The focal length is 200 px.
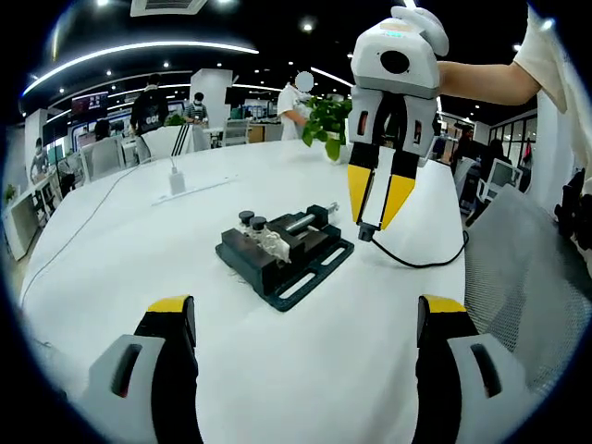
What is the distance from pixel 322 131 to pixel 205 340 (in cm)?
77.0

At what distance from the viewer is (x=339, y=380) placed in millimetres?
116

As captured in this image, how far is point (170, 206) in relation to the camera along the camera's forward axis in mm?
365

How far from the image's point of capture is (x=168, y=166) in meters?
0.702

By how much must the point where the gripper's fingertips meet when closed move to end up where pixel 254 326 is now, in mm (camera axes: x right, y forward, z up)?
(-49, 47, -48)

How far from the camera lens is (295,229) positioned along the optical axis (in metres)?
0.255

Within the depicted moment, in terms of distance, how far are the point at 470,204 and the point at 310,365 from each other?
3.174 meters

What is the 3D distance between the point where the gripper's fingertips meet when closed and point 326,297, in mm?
94

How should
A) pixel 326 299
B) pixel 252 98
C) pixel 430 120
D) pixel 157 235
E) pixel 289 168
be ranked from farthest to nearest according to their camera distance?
pixel 252 98 > pixel 289 168 > pixel 157 235 > pixel 326 299 > pixel 430 120

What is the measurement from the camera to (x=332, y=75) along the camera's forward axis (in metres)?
4.841

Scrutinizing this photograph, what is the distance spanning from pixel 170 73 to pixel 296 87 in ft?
16.871

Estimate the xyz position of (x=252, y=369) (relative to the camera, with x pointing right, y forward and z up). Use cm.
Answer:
(-4.2, 12.1, -12.8)

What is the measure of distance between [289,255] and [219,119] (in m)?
5.880

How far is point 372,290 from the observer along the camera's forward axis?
210mm

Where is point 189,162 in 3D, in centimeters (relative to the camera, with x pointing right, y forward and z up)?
(-50.6, 74.6, 23.6)

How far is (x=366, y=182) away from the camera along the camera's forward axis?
157 millimetres

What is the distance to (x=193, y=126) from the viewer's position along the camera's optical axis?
1008 mm

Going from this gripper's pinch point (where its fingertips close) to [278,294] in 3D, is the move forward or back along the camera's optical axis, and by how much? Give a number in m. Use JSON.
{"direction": "forward", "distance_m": 0.082}

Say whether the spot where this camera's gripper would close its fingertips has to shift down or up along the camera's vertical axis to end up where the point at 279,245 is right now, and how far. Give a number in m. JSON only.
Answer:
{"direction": "up", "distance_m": 0.026}

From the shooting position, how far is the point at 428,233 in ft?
1.104

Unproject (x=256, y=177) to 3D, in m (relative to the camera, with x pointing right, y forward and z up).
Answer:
(-0.137, 0.568, 0.115)

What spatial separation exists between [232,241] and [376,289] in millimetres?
180

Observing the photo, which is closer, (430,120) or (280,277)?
(430,120)

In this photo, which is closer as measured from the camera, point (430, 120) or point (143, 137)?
point (430, 120)

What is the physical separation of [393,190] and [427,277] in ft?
0.565

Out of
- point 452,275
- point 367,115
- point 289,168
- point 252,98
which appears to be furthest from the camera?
point 252,98

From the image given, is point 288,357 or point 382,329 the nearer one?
point 288,357
